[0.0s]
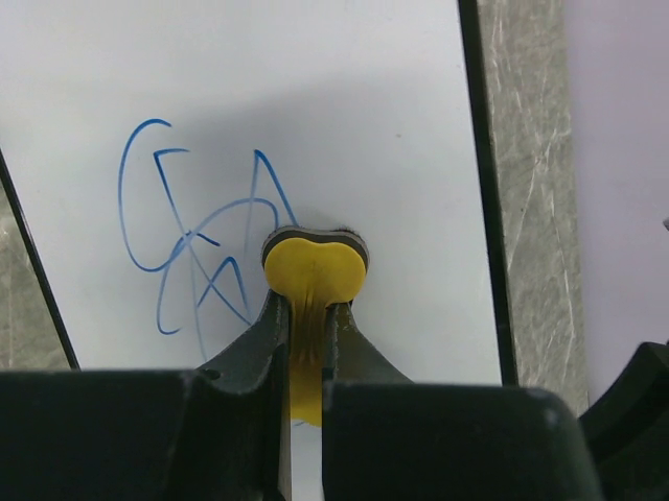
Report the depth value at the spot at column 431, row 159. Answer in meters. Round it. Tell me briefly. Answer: Estimated at 0.14 meters.
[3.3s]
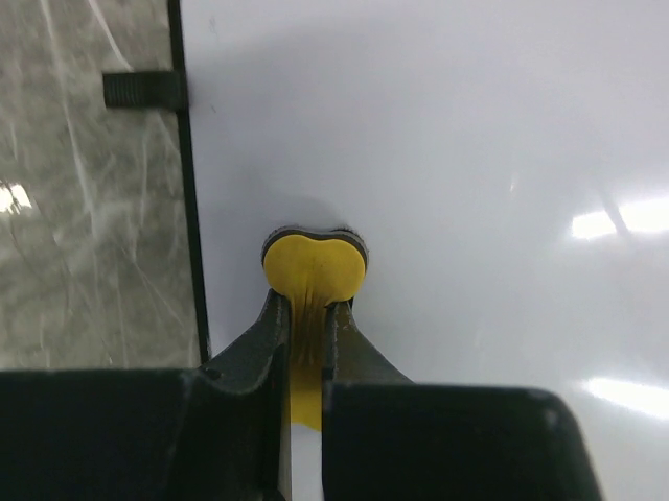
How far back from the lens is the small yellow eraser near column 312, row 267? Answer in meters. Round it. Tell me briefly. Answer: 0.13 meters from the camera.
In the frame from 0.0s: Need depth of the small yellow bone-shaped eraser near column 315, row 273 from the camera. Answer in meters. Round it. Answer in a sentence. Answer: That's 0.13 meters.
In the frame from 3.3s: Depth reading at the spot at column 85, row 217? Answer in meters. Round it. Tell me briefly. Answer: Looks like 0.16 meters.
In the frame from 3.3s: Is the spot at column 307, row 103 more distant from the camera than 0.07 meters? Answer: Yes
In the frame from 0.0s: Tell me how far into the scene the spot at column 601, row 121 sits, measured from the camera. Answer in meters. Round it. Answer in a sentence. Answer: It's about 0.53 meters away.
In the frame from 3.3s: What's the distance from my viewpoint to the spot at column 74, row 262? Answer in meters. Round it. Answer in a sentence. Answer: It's roughly 0.16 meters from the lens.
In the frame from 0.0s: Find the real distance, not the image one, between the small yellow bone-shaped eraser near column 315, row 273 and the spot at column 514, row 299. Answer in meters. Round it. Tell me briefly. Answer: Around 0.40 meters, point to point.
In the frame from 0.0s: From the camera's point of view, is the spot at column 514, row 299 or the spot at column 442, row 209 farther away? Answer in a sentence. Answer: It's the spot at column 514, row 299.
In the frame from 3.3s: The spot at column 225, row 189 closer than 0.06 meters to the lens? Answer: No
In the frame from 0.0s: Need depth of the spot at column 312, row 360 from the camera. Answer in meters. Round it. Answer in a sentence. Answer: It's about 0.14 meters away.
